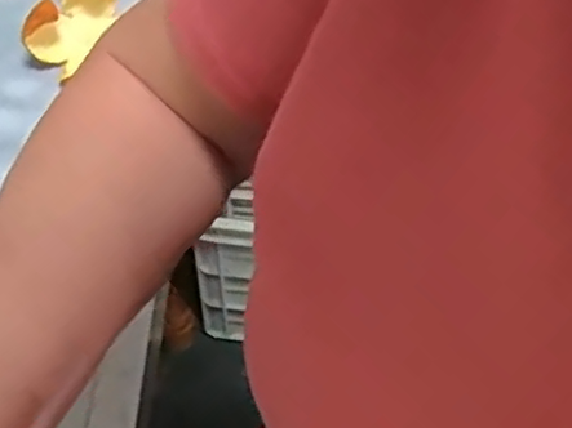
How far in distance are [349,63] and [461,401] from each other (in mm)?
96

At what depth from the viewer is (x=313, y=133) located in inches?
9.19

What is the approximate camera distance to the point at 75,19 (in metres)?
0.657

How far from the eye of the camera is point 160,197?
326mm

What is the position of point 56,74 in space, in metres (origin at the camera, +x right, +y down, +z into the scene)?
(-0.190, -0.116, 0.647)

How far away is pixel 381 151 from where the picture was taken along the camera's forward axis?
8.58 inches

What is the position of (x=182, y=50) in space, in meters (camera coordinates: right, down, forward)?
(-0.043, -0.068, 0.326)

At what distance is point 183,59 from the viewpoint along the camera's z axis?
1.076 feet

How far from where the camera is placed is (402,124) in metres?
0.213

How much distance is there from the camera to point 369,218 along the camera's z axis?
221mm

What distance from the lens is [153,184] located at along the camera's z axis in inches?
12.74

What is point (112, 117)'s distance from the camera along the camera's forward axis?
32.6 cm

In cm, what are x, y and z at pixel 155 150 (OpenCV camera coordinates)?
(-5.4, -2.6, 32.5)
